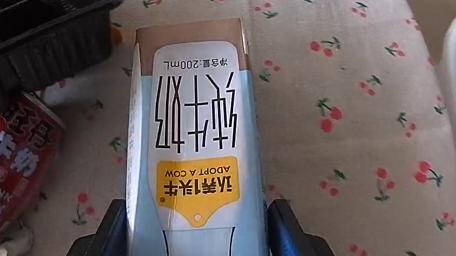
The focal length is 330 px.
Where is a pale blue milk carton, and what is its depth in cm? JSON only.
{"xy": [195, 153], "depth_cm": 10.9}
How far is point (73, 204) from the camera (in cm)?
16.6
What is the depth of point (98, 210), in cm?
16.3
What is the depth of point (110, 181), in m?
0.167
